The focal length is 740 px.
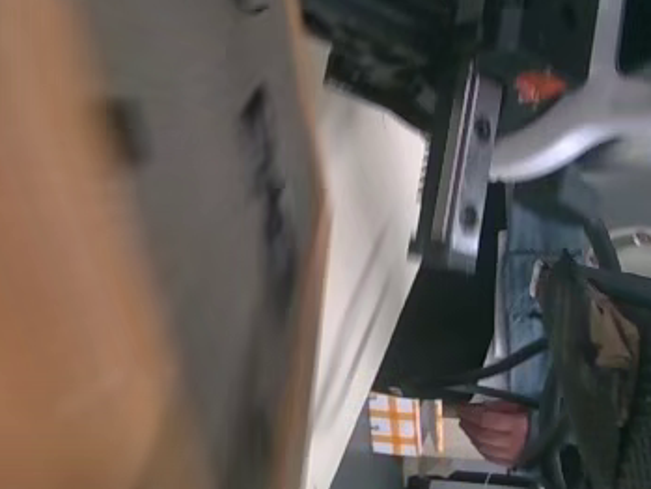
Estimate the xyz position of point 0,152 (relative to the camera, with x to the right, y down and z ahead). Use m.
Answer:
(-0.028, -0.008, 0.060)

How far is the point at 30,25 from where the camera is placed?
7.2 centimetres

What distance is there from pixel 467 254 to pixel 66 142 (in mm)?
118

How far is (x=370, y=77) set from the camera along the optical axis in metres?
0.184

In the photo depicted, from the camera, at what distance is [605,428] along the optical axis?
88mm

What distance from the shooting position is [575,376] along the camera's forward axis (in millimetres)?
94

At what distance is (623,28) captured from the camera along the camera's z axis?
6.56 inches

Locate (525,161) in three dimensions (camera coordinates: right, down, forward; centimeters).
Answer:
(4.9, -2.1, 19.2)

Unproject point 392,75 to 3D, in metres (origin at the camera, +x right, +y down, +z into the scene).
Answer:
(0.016, -0.041, 0.179)

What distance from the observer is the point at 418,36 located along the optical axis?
16.4 cm

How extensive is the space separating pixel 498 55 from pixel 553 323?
75mm

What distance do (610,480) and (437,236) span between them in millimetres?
86

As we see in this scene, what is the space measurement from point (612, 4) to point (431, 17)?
4.1 centimetres

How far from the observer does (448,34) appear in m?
0.165

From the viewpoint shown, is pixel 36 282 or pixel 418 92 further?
pixel 418 92

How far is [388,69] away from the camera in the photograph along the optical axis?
176 mm

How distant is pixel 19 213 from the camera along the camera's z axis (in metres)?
0.062

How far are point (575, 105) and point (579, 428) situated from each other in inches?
4.07
